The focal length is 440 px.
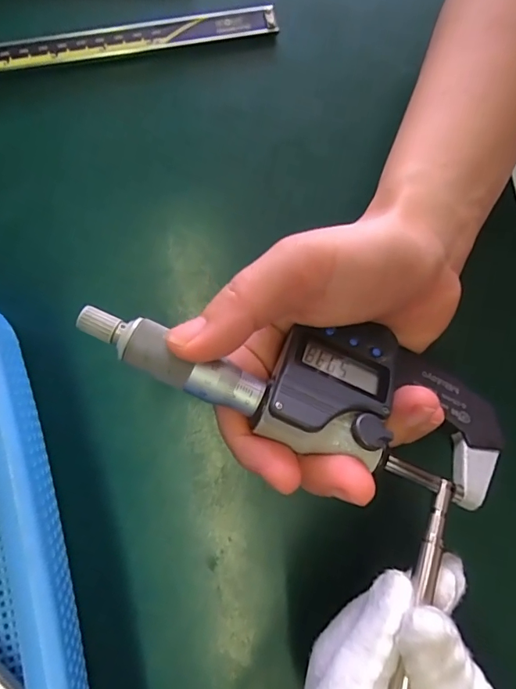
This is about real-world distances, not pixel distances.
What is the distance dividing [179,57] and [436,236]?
0.170 m

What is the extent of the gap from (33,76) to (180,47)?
80mm

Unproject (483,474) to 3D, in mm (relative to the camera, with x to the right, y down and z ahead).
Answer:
(82, 46, 171)

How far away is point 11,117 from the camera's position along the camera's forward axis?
0.712 ft

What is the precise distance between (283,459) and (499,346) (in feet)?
0.565

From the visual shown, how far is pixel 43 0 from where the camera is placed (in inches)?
9.32

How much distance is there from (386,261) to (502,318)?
0.458 feet

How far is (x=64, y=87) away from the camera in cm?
22.1

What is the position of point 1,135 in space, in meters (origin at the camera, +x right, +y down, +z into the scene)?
(-0.133, -0.109, 0.217)

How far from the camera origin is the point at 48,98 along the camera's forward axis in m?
0.221

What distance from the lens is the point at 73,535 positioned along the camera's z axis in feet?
0.677

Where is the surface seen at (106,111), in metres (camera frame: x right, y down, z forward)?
(-0.082, -0.127, 0.228)

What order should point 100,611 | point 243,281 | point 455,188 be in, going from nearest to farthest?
point 243,281 → point 455,188 → point 100,611

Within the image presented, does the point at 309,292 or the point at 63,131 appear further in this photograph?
the point at 63,131

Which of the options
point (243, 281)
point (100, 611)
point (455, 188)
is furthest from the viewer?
point (100, 611)

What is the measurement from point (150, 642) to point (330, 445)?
135mm

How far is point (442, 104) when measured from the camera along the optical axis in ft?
0.594

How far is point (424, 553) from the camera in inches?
6.28

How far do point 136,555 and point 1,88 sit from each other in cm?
24.5

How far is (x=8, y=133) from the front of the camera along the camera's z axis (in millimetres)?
217

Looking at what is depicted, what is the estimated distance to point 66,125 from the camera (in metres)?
0.223

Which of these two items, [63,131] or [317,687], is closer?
[317,687]
